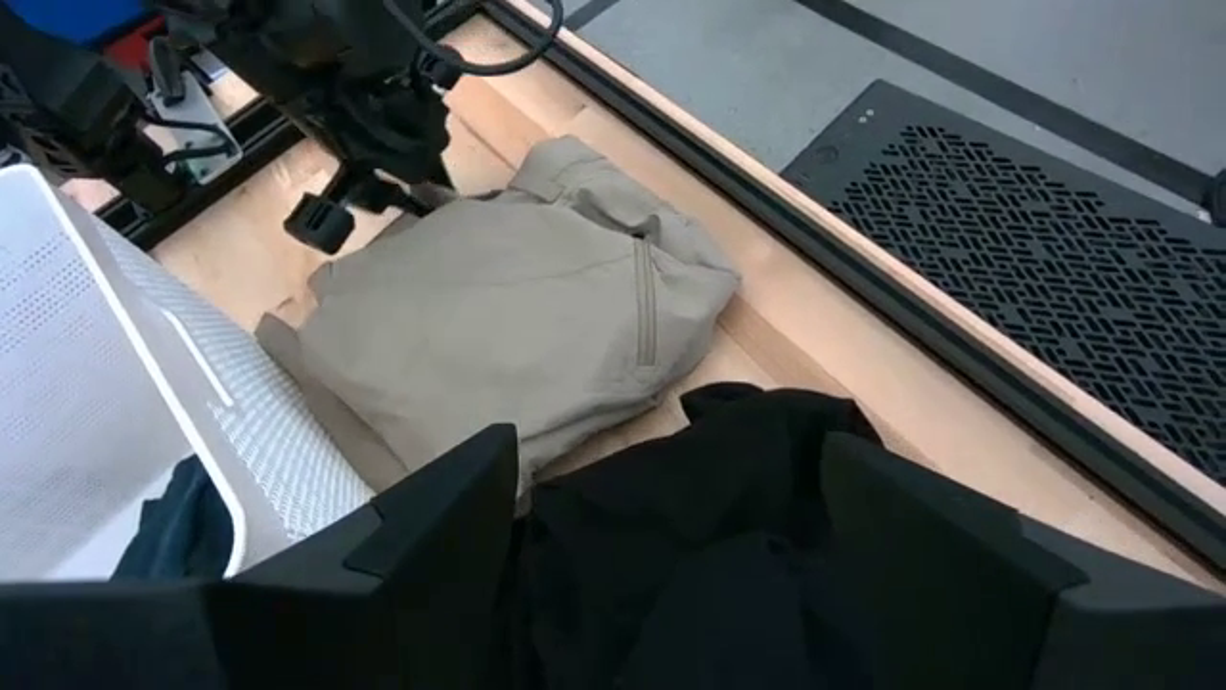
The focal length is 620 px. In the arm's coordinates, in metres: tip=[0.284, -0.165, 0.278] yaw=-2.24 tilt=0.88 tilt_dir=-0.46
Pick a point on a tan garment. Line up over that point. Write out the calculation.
Tan garment: at (522, 313)
Spot straight below the gripper: (745, 593)
Error right in the image ~ -0.127 m
Error up in the image ~ 0.177 m
Image right, in the arm's axes = (cos(yaw), sin(yaw)) = (cos(-2.24), sin(-2.24)) = (-0.620, -0.784)
Image up, in the arm's axes = (-sin(yaw), cos(yaw)) = (0.784, -0.620)
Move = error right * image right + error up * image up = -0.127 * (-0.620, -0.784) + 0.177 * (0.784, -0.620) = (0.218, -0.010) m
New position = tip + move = (0.284, -0.165) + (0.218, -0.010) = (0.502, -0.175) m
Distance to move = sqrt(0.218**2 + (-0.010)**2) = 0.218 m
Already lined up (within 0.02 m)? 0.218 >= 0.02, so no
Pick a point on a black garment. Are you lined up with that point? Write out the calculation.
Black garment: at (181, 547)
Spot straight below the gripper: (745, 593)
Error right in the image ~ -0.312 m
Error up in the image ~ 0.032 m
Image right, in the arm's axes = (cos(yaw), sin(yaw)) = (cos(-2.24), sin(-2.24)) = (-0.620, -0.784)
Image up, in the arm's axes = (-sin(yaw), cos(yaw)) = (0.784, -0.620)
Move = error right * image right + error up * image up = -0.312 * (-0.620, -0.784) + 0.032 * (0.784, -0.620) = (0.219, 0.225) m
New position = tip + move = (0.284, -0.165) + (0.219, 0.225) = (0.503, 0.060) m
Distance to move = sqrt(0.219**2 + 0.225**2) = 0.314 m
Lined up (within 0.02 m)? 0.314 >= 0.02, so no
